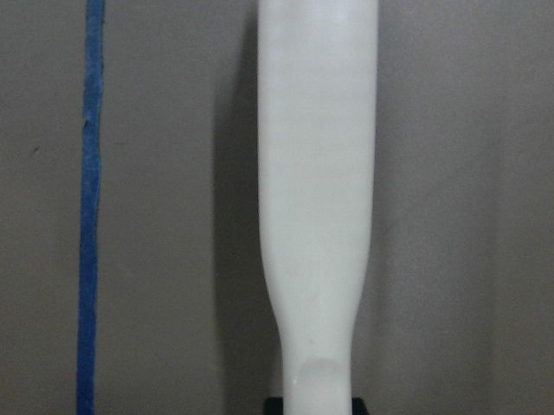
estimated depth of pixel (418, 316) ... 21.7 cm
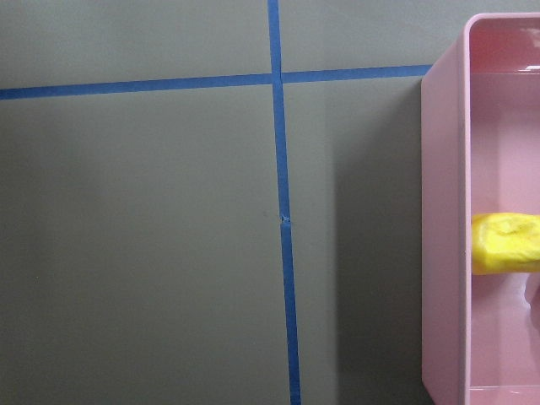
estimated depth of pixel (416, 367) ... 38.0 cm
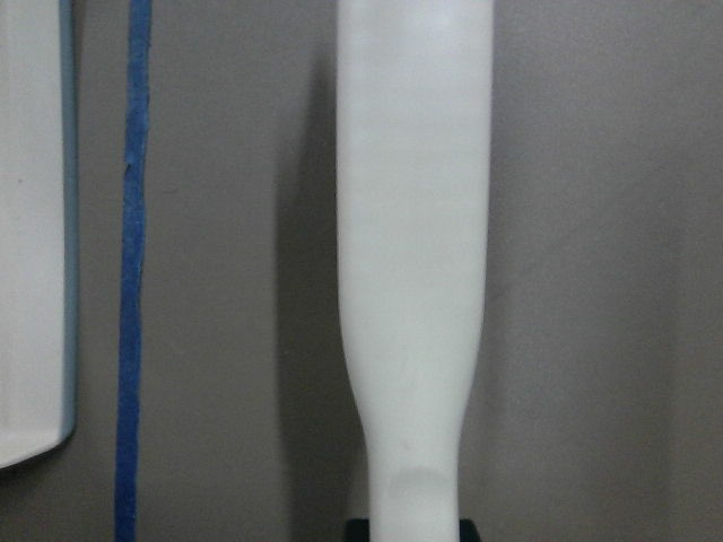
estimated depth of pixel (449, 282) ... 12.1 cm
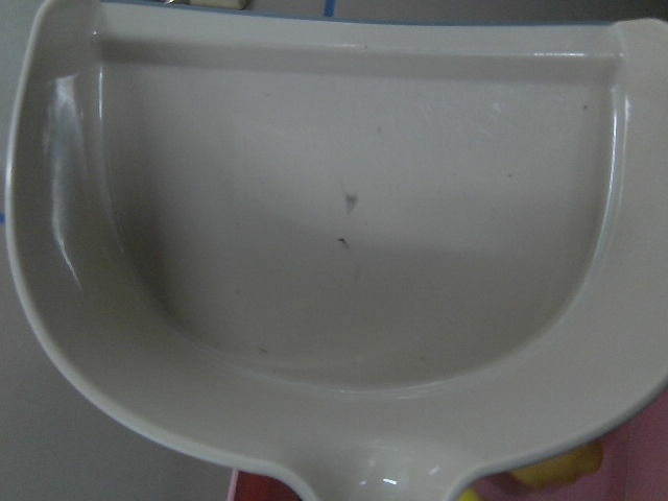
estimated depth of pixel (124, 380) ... 17.0 cm
